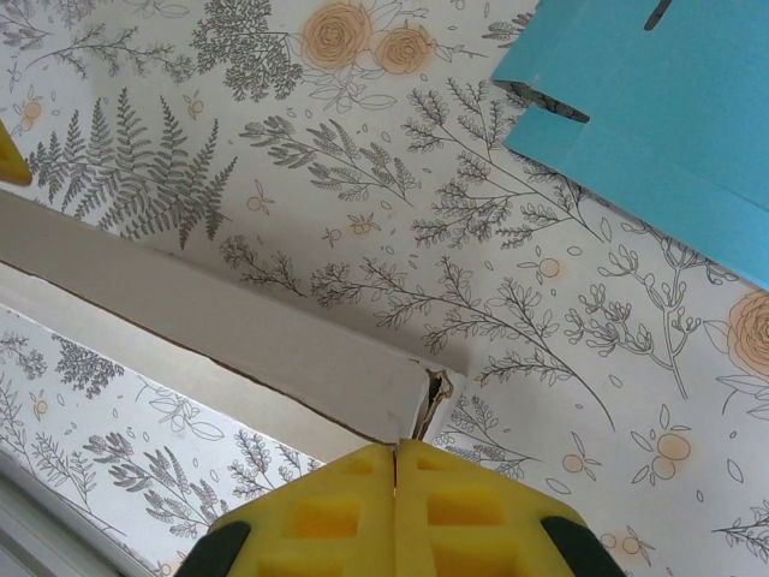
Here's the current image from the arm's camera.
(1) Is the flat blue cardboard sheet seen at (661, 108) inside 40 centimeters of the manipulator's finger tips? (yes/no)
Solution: yes
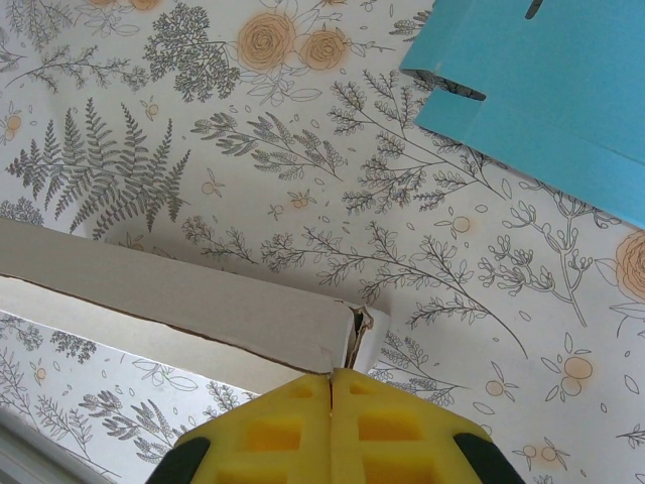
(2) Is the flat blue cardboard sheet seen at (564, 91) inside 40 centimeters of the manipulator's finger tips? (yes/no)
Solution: yes
